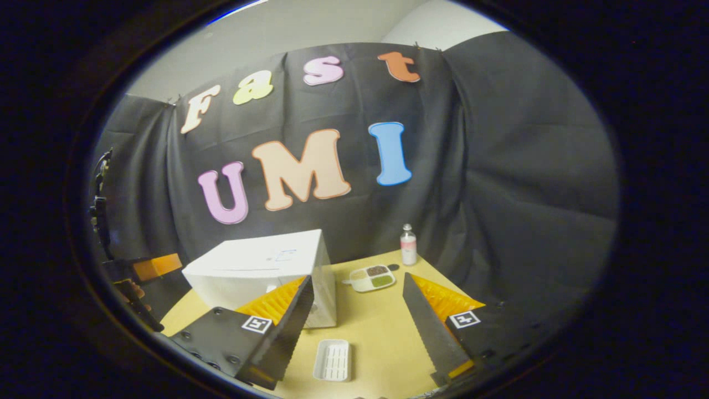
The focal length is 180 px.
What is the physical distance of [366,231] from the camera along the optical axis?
31.93 inches

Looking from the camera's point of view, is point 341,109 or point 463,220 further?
point 463,220

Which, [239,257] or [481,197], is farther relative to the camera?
[481,197]

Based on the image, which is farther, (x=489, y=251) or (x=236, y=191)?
(x=489, y=251)

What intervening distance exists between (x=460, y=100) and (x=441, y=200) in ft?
2.259

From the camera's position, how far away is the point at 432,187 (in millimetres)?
810

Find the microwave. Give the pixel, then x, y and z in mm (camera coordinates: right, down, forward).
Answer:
[260, 263], at (-237, 170, 379)

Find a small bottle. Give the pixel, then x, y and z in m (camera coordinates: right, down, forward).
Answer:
(409,245), at (0.219, 0.189, 0.675)

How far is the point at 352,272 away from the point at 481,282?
839mm

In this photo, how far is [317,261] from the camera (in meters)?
0.411

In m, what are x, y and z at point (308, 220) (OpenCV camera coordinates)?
(-0.200, 0.081, 0.750)

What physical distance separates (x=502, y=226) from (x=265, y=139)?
1.193m

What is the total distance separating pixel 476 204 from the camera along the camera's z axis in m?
0.801

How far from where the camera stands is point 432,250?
90.1 centimetres

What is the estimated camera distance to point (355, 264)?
785 millimetres

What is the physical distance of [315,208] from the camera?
2.442ft

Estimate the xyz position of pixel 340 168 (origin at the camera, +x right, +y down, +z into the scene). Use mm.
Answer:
(-58, -169, 727)

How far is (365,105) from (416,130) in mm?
274

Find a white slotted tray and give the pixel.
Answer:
(332,360)

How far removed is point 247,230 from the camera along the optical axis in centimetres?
70.8
